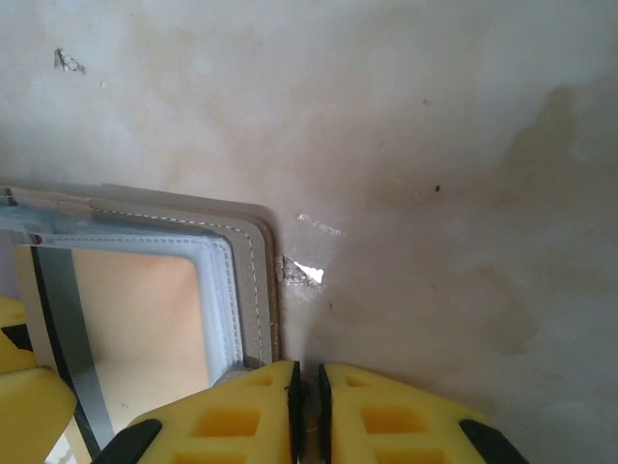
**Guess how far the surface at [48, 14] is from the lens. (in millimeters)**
About 98 millimeters

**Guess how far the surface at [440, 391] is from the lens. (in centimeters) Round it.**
About 8 centimeters

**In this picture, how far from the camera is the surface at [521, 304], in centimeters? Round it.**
About 7 centimeters

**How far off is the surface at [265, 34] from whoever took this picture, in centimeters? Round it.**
About 7 centimeters

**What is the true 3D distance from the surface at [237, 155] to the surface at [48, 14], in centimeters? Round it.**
About 7 centimeters

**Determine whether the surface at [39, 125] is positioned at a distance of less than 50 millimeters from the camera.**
No

